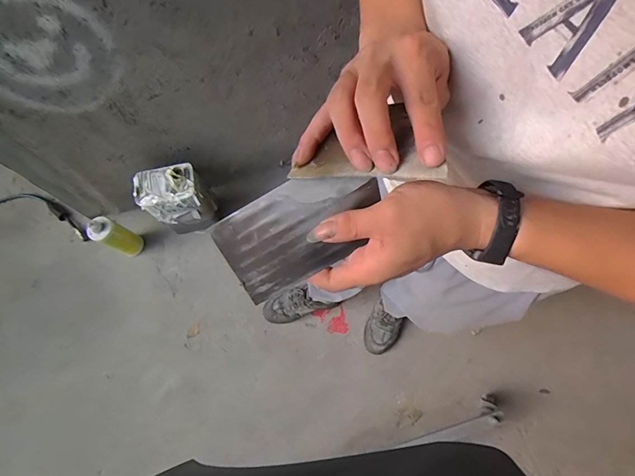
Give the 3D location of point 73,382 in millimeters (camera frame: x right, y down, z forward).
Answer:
(-761, 451, 1153)

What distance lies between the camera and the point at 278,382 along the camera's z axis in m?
1.19

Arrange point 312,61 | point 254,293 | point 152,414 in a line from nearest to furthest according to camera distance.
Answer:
point 254,293 → point 312,61 → point 152,414

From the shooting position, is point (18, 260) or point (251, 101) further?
point (18, 260)

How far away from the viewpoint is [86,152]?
104.5 cm

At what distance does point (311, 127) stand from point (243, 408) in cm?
109.4

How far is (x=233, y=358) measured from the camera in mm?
1204

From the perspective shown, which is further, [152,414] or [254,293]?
[152,414]

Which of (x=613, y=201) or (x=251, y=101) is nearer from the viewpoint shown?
(x=613, y=201)

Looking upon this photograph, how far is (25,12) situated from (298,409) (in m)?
1.16

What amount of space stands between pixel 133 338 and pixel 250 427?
19.24 inches

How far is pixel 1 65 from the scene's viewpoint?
0.74m

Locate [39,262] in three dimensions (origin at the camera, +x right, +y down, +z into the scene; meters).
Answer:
(-0.970, 0.087, 1.292)

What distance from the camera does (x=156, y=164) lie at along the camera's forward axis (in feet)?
3.82

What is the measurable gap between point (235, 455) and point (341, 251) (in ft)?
3.45

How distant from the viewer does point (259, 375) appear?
1.19 meters

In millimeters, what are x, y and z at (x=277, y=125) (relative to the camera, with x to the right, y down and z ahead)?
(-129, -363, 1197)

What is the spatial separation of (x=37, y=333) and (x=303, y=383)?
88.1 cm

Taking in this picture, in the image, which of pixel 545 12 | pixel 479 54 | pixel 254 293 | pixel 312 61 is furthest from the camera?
pixel 312 61

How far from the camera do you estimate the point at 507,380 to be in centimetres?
112.9

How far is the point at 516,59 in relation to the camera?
0.23 meters

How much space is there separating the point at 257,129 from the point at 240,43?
0.32 metres

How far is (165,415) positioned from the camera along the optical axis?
1.12 meters
